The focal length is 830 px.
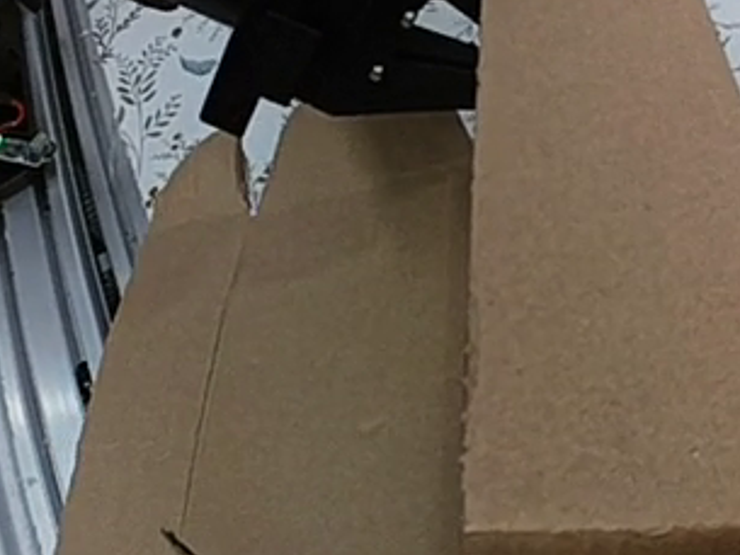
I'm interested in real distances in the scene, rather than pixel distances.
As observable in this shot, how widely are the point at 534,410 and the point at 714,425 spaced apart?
2.3cm

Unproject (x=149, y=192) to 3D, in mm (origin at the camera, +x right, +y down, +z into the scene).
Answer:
(-115, -43, 421)

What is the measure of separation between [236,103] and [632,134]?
0.12m

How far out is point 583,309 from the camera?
11.0cm

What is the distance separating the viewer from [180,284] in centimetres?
28.6

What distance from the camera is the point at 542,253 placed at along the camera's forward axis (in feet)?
0.38

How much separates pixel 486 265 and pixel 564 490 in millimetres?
37

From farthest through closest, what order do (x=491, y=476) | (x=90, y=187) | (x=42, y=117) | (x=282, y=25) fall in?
(x=42, y=117), (x=90, y=187), (x=282, y=25), (x=491, y=476)

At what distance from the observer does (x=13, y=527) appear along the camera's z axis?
343 millimetres

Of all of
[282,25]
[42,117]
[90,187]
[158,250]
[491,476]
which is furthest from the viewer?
[42,117]

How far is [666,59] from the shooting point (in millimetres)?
146

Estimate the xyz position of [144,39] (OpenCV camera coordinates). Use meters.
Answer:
(-0.141, -0.143, 0.484)

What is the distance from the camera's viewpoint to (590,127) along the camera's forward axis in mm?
134

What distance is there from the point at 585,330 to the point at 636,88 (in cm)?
5.7

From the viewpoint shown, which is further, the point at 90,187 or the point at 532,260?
the point at 90,187

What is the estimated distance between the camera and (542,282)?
0.372 feet

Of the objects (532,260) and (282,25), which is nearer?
(532,260)

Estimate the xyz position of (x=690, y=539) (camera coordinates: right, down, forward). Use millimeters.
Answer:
(36, 31, 88)

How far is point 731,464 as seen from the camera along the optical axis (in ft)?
0.30

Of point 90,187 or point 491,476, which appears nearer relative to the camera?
point 491,476

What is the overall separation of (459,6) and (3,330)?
298 millimetres

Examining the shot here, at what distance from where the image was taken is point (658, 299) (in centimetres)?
10.9
